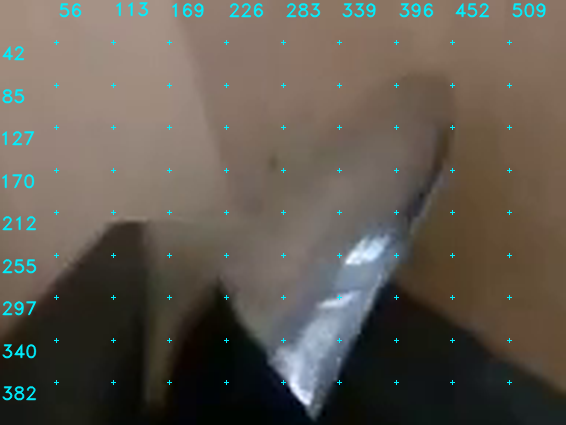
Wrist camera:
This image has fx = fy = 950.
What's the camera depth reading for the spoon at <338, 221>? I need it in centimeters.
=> Around 8.6 centimeters.
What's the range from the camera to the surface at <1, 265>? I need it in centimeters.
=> Around 10.7 centimeters.
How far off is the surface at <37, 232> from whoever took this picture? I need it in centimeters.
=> Around 10.7 centimeters.
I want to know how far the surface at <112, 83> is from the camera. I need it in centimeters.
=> Around 10.4 centimeters.
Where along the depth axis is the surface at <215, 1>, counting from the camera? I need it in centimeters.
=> Around 10.5 centimeters.
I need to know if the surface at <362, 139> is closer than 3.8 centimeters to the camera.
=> No.
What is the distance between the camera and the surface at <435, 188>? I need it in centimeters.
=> Around 9.2 centimeters.
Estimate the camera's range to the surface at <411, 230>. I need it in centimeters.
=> Around 8.8 centimeters.
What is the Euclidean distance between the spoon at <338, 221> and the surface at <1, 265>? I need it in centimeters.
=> Around 4.2 centimeters.
